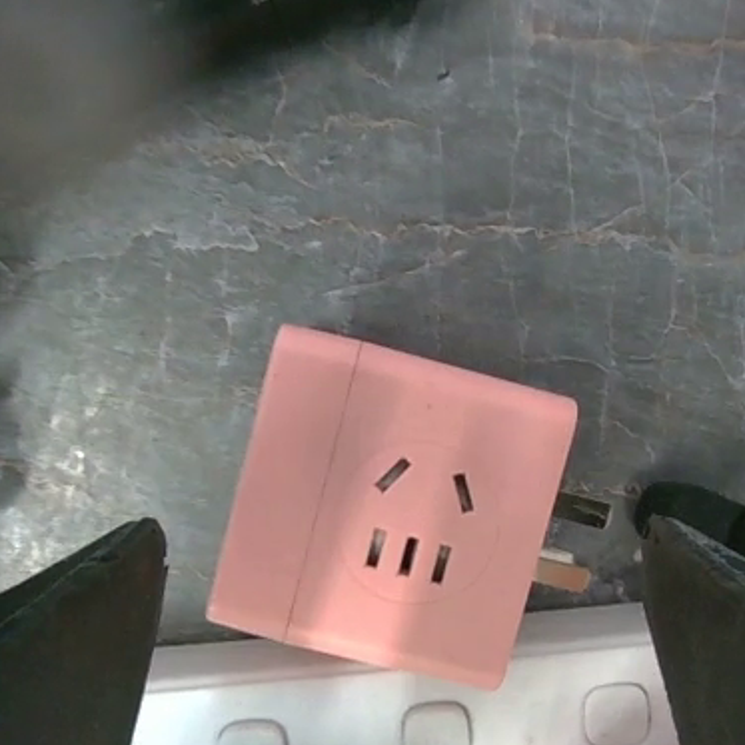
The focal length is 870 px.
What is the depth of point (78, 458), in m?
0.216
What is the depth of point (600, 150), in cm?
21.6
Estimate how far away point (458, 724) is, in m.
0.195
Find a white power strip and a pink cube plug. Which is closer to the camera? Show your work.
White power strip: pixel (426, 726), depth ≈ 19.5 cm
Pink cube plug: pixel (396, 508), depth ≈ 16.1 cm
Compare the depths: 16.1 < 19.5
Answer: pink cube plug
